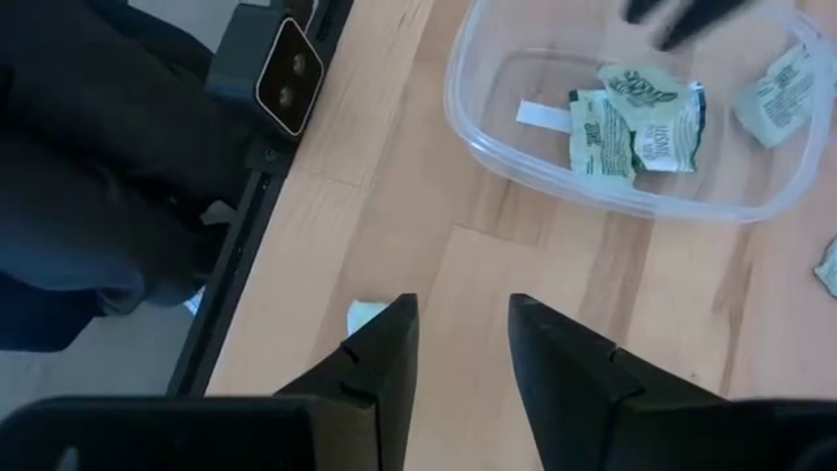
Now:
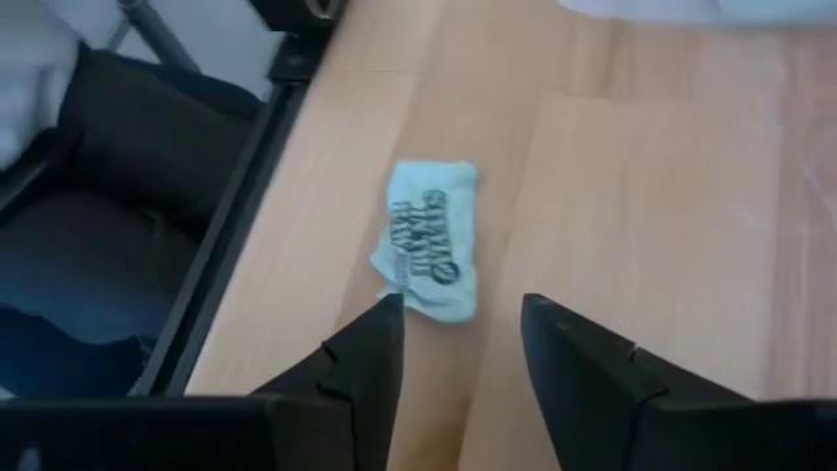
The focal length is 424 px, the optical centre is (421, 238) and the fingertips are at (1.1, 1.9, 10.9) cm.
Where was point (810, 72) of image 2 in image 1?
[614, 242]
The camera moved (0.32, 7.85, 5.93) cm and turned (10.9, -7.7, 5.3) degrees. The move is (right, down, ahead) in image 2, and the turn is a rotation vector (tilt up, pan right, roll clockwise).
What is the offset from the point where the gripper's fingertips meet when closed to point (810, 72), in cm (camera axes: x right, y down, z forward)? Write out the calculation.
Match in image 1: (614, 242)
Lens distortion: small
Corrected for the turn = (614, 242) rotated by (-10.9, 7.7, -5.3) degrees = (695, 305)
Disparity in y = 305 - 72 = 233 px
Pixels from centre = 305 - 238 = 67 px
Depth = (focal length * move down - pixels from centre * move ahead) / disparity = (424 * 7.85 - 67 * 5.93) / 233 = (3328.4 - 397.31) / 233 = 2931.09 / 233 = 12.6 cm
Right of the camera ~ 11.7 cm
Down from the camera ~ -5.0 cm
Offset = (right, down, depth) - fingertips = (11.7, -5.0, 12.6) - (1.1, 1.9, 10.9) = (10.6, -6.9, 1.7) cm
If I closed now, would that point be between the fingertips? no
